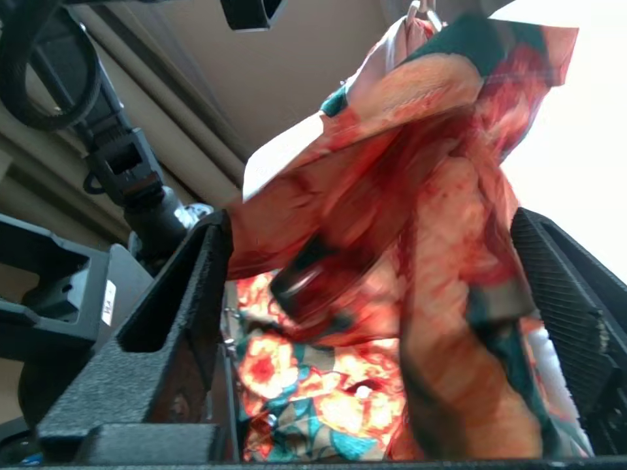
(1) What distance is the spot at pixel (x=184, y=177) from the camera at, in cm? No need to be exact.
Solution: ~149 cm
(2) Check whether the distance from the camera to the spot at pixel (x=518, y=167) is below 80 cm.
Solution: yes
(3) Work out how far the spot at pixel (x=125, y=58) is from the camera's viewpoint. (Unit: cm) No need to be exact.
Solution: ~125 cm
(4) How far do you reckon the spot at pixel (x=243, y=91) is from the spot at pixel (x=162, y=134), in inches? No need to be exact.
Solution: ~12 in
